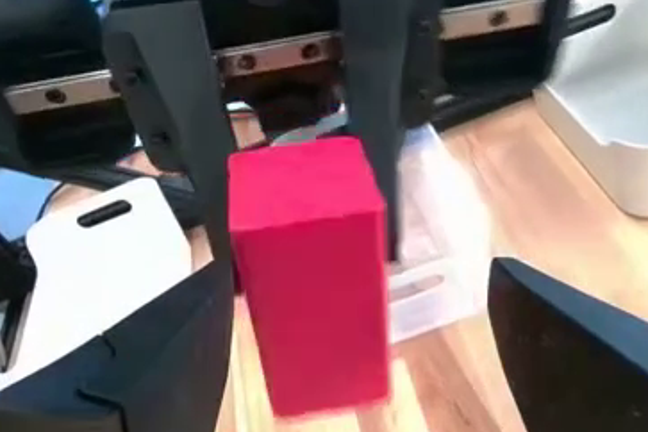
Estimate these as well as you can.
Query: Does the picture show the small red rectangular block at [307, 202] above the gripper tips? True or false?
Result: true
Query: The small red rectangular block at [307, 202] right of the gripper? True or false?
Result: false
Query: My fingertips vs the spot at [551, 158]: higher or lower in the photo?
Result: lower
